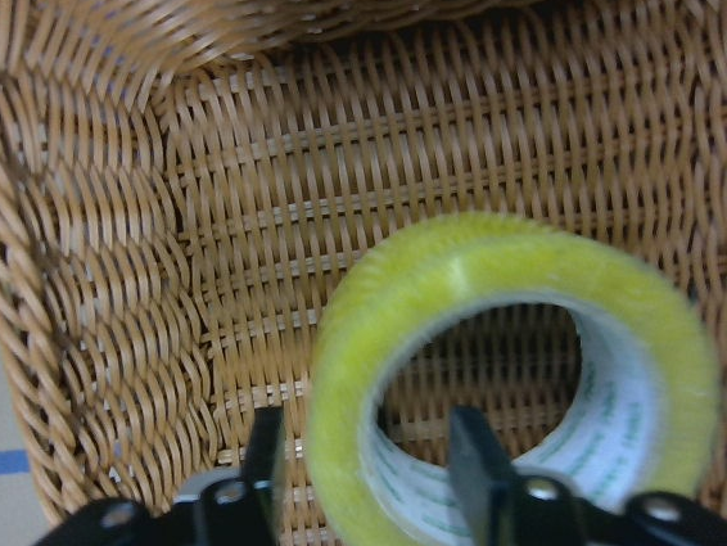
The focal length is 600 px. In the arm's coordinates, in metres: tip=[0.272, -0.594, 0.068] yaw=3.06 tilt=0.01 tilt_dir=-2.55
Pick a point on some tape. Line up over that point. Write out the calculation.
Tape: pixel (523, 287)
Going straight down, the gripper lands at: (369, 443)
Offset right in the picture ≈ 0.037 m
Offset up in the picture ≈ 0.042 m
Picture right, in the arm's axes = (cos(yaw), sin(yaw)) = (cos(3.06), sin(3.06)) = (-0.997, 0.082)
Picture up, in the arm's axes = (-sin(yaw), cos(yaw)) = (-0.082, -0.997)
Move = offset right · picture right + offset up · picture up = 0.037 · (-0.997, 0.082) + 0.042 · (-0.082, -0.997) = (-0.040, -0.039) m
New position = tip + move = (0.272, -0.594) + (-0.040, -0.039) = (0.232, -0.633) m
Distance to move = √((-0.040)² + (-0.039)²) = 0.056 m
Lined up before moving (within 0.02 m)? 0.056 ≥ 0.02, so no
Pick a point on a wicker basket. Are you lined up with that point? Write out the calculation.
Wicker basket: pixel (98, 314)
Going straight down, the gripper lands at: (369, 443)
Offset right in the picture ≈ -0.078 m
Offset up in the picture ≈ 0.032 m
Picture right, in the arm's axes = (cos(yaw), sin(yaw)) = (cos(3.06), sin(3.06)) = (-0.997, 0.082)
Picture up, in the arm's axes = (-sin(yaw), cos(yaw)) = (-0.082, -0.997)
Move = offset right · picture right + offset up · picture up = -0.078 · (-0.997, 0.082) + 0.032 · (-0.082, -0.997) = (0.075, -0.038) m
New position = tip + move = (0.272, -0.594) + (0.075, -0.038) = (0.347, -0.632) m
Distance to move = √(0.075² + (-0.038)²) = 0.084 m
Lined up (within 0.02 m)? 0.084 ≥ 0.02, so no
